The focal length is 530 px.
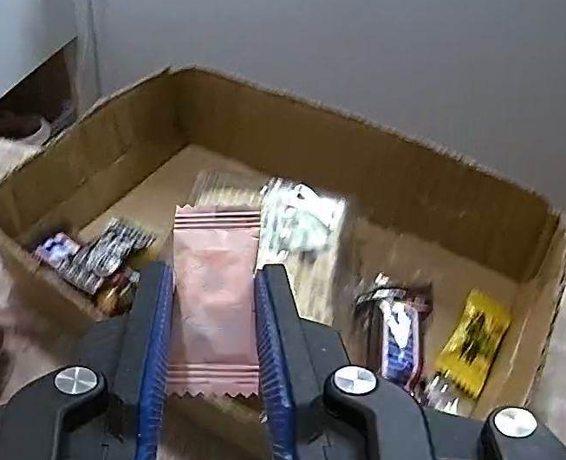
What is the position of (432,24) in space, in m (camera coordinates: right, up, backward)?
(0.194, 0.249, -0.619)

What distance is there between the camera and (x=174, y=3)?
0.697 meters

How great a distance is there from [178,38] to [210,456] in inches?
25.55

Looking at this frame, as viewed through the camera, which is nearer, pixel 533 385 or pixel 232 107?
pixel 533 385

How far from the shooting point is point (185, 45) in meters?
0.740

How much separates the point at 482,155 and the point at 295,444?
28.34 inches

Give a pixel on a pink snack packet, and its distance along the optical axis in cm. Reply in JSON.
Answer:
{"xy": [214, 289], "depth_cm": 12.6}

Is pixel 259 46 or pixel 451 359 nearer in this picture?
pixel 451 359

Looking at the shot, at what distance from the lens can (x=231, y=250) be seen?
13.1 cm

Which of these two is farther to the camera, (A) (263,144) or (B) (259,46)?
(B) (259,46)

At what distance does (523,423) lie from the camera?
7.4 centimetres

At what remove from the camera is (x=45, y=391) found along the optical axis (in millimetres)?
75

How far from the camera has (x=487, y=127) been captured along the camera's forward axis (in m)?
0.694

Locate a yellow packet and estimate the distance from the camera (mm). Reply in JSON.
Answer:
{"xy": [474, 331], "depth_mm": 252}

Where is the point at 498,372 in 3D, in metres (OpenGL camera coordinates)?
(0.105, -0.071, -0.238)

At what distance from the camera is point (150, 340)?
0.093 metres

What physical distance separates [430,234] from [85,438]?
0.259m

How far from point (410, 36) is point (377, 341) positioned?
51.1cm

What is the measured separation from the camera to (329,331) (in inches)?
4.11
